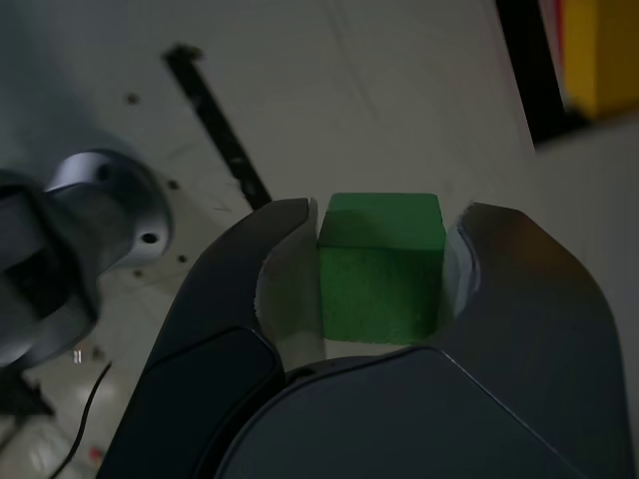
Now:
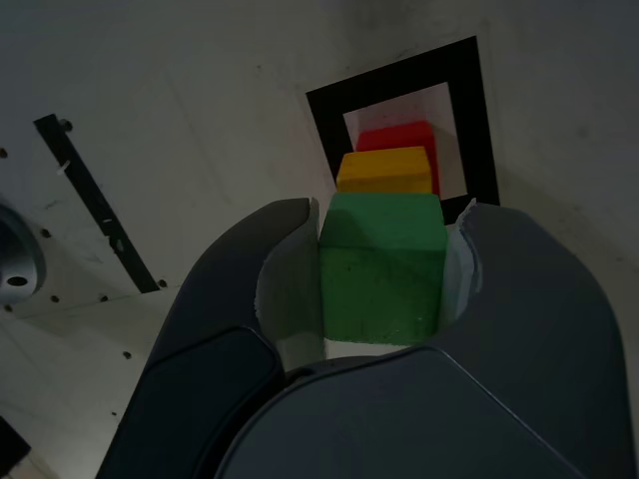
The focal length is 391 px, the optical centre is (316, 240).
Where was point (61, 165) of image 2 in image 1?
[192, 102]
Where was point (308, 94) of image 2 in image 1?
out of view
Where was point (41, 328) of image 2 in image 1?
[169, 293]
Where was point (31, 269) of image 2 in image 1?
[161, 225]
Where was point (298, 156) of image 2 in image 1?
[466, 41]
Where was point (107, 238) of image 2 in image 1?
[237, 181]
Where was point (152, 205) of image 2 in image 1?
[287, 134]
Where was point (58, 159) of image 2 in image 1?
[189, 96]
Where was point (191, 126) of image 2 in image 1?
[335, 27]
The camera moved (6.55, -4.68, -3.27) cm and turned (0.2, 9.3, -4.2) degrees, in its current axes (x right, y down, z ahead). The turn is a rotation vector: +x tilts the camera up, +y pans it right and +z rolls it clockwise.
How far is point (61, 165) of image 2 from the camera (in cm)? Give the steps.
In image 1: (192, 102)
Lens distortion: small
With the camera's turn undone = (192, 102) rotated by (-0.2, -9.3, 4.2) degrees = (129, 83)
Parallax in y = 83 - 165 = -82 px
Pixels from centre = 83 - 240 = -157 px
Depth = (focal length × move down - pixels from centre × move ahead) / parallax = (391 × (-4.68) - (-157) × (-3.27)) / (-82) = (-1829.88 - 513.39) / (-82) = -2343.27 / (-82) = 28.6 cm
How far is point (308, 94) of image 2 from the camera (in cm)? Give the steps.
In image 1: out of view, so can't triangulate
Estimated depth ≈ 23.2 cm
